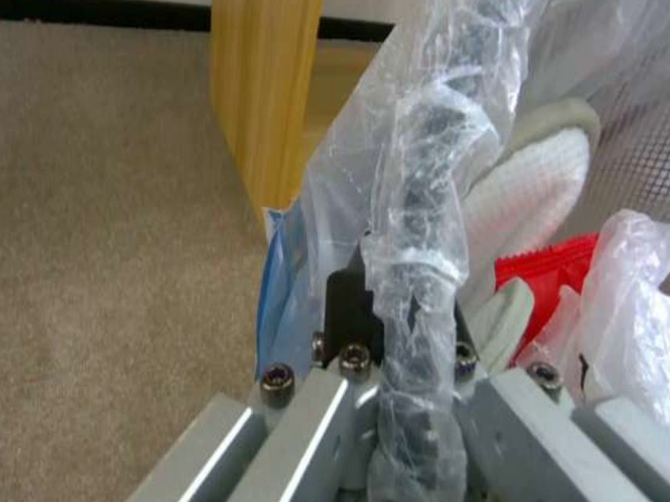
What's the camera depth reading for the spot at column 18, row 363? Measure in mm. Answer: 466
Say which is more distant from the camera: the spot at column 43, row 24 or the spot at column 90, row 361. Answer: spot at column 43, row 24
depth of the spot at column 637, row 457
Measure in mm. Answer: 68
